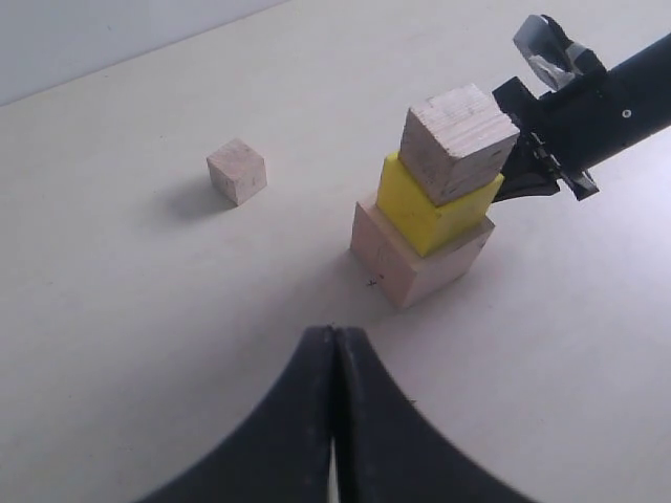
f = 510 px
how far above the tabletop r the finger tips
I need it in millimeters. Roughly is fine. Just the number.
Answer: 303
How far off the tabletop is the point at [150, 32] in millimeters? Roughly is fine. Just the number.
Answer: 22
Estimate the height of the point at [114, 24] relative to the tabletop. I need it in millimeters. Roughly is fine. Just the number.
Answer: 47
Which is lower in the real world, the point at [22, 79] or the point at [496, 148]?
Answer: point at [22, 79]
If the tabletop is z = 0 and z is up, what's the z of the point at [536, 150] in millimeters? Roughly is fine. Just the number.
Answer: 138
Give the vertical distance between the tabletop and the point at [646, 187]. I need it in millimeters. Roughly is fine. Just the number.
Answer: 0
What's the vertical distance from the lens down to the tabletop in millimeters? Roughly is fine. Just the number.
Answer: 422
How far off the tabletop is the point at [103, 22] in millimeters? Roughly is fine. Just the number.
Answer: 54
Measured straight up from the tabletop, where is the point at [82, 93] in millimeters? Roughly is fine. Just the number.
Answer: 0
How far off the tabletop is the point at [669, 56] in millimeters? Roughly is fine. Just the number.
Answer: 211
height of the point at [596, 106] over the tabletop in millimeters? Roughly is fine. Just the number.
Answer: 175
